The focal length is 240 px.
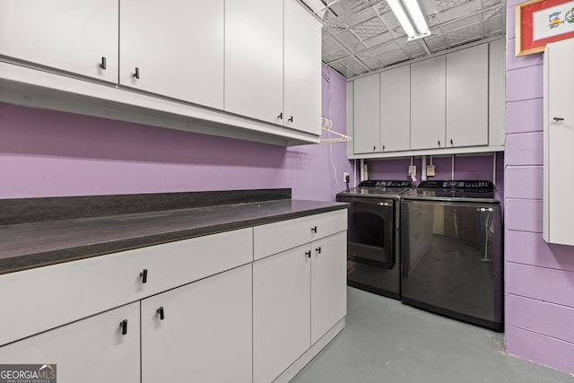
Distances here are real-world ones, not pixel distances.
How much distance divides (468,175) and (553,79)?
138 cm

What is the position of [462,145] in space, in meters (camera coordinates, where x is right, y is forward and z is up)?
(1.71, 2.37, 0.45)

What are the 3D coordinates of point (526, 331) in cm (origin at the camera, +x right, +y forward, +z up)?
(154, 157, -90)

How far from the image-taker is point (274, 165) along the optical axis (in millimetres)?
2119

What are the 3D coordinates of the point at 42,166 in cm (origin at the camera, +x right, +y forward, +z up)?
(-105, 105, 11)

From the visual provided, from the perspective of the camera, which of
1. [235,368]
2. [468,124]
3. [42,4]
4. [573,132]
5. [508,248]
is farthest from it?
[468,124]

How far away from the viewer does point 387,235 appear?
2.33 meters

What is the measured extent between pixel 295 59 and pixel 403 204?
1563 mm

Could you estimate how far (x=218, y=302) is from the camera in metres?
1.01

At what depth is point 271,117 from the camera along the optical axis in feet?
5.24

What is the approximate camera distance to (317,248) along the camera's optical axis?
1562 millimetres

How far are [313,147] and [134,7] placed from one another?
1.79 metres

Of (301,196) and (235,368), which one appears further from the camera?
(301,196)

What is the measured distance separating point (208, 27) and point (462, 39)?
238cm

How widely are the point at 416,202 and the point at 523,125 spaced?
90 cm

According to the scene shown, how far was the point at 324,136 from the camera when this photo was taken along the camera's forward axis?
106 inches

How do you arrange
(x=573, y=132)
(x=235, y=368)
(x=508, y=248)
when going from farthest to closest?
(x=508, y=248) > (x=573, y=132) > (x=235, y=368)

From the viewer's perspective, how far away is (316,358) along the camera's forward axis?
157cm

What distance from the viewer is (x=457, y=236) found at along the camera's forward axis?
199 cm

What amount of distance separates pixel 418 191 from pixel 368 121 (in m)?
1.02

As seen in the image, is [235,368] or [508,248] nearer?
[235,368]

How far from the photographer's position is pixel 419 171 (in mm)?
2883

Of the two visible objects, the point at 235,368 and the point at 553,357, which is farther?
the point at 553,357
